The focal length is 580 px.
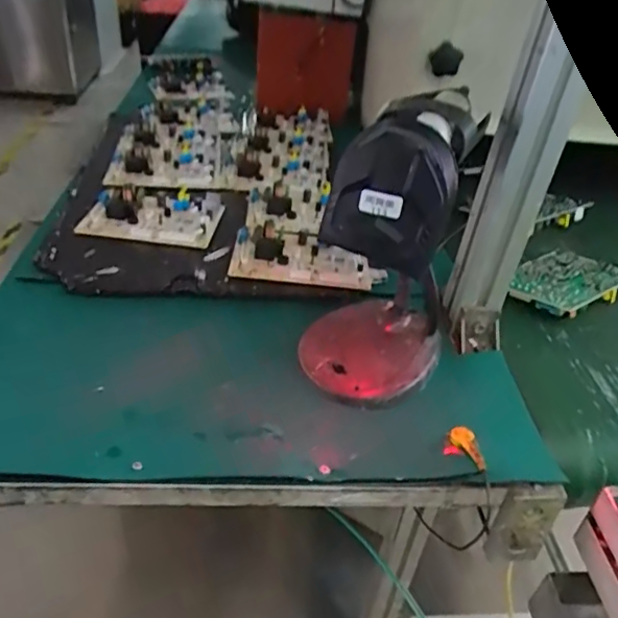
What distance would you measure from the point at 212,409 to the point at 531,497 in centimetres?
23.6

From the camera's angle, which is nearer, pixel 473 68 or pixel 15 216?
pixel 473 68

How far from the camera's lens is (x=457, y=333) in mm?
528

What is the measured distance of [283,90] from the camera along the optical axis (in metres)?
0.93

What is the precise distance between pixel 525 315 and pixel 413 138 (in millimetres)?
303

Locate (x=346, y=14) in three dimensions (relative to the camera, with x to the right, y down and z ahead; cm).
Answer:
(5.8, -46.1, 91.0)

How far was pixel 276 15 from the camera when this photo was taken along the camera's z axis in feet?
2.97

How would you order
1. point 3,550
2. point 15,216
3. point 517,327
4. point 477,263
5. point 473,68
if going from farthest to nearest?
point 15,216 > point 3,550 > point 473,68 > point 517,327 > point 477,263

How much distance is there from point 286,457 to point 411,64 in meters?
0.56

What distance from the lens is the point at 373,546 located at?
2.474ft

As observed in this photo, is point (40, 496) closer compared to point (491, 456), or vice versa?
point (40, 496)

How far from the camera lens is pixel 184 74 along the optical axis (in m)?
1.08

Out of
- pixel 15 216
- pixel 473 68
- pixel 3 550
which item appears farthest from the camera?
pixel 15 216

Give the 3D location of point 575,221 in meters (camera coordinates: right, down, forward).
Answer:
(0.334, -0.109, 0.728)

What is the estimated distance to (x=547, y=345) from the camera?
21.52 inches

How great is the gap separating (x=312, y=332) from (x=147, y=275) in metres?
0.17

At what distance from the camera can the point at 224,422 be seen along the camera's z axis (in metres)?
0.43

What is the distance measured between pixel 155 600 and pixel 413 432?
3.573 ft

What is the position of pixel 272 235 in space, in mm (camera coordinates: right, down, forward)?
(-38, -77, 613)

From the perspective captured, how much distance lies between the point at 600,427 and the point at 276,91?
705 mm

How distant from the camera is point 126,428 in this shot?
0.42m

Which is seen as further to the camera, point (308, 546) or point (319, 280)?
point (308, 546)

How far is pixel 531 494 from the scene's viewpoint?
1.328 ft
